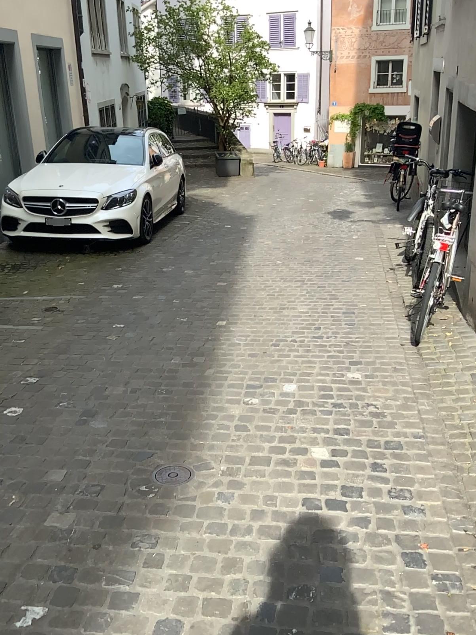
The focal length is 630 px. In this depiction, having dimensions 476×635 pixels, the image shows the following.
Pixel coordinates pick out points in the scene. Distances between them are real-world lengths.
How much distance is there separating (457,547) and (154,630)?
1.11 m

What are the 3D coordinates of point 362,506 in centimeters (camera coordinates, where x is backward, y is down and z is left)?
(-256, 76, -50)

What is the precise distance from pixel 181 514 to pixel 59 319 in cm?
276

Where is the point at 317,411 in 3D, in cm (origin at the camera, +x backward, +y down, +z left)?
(-337, 50, -42)

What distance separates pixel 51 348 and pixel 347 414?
213 centimetres

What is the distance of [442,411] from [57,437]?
197 cm

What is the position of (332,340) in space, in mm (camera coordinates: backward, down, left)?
(-4356, 155, -652)

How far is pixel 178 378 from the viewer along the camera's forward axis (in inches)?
150

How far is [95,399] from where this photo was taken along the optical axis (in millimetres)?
3565

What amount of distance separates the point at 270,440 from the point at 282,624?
1157 millimetres

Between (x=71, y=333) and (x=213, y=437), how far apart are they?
74.6 inches

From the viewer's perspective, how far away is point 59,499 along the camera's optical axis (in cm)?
263

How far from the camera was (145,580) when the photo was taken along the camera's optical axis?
2185 mm

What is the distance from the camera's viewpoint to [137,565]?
2257 millimetres

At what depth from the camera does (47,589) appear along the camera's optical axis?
7.06 feet

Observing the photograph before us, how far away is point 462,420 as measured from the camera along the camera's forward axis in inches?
126

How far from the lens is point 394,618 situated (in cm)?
200

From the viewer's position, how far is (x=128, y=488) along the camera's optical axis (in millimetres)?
2717
